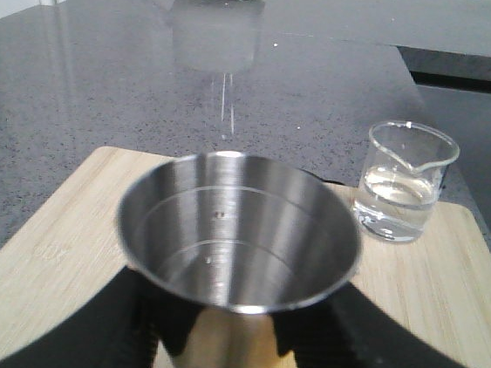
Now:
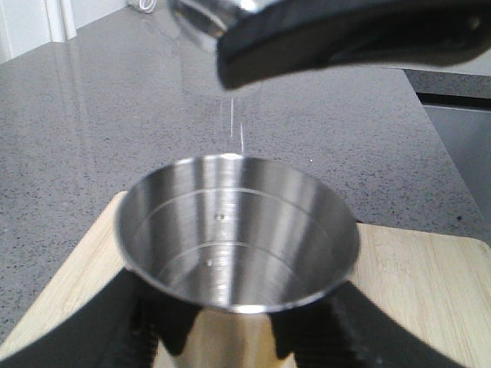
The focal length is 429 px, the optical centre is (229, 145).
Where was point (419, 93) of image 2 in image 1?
[411, 71]
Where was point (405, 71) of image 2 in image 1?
[398, 48]
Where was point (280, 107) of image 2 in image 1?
[270, 77]
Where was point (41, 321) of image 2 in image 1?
[9, 264]
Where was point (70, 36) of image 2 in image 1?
[59, 0]
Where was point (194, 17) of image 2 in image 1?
moved
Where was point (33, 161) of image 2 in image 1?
[13, 116]
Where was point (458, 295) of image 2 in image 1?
[436, 255]
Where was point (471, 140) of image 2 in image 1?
[461, 122]
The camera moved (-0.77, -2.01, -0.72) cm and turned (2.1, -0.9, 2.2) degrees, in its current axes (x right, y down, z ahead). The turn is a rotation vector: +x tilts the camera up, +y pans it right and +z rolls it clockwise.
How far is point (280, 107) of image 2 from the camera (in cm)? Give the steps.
In image 1: (270, 77)
Lens distortion: small
Corrected for the turn = (270, 77) rotated by (-2.1, 0.9, -2.2) degrees = (274, 91)
Disparity in y = 91 − 107 = -16 px
Pixels from centre = 91 − 145 = -54 px
Depth = (focal length × move down − pixels from centre × move ahead) ÷ disparity = (429 × (-2.01) − (-54) × (-0.72)) ÷ (-16) = (-862.29 − 38.88) ÷ (-16) = -901.17 ÷ (-16) = 56.3 cm
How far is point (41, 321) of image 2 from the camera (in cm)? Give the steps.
In image 1: (9, 264)
Lens distortion: small
Corrected for the turn = (9, 264) rotated by (-2.1, 0.9, -2.2) degrees = (20, 288)
Disparity in y = 288 − 321 = -33 px
Pixels from centre = 288 − 145 = 143 px
Depth = (focal length × move down − pixels from centre × move ahead) ÷ disparity = (429 × (-2.01) − 143 × (-0.72)) ÷ (-33) = (-862.29 − (-102.96)) ÷ (-33) = -759.33 ÷ (-33) = 23.0 cm
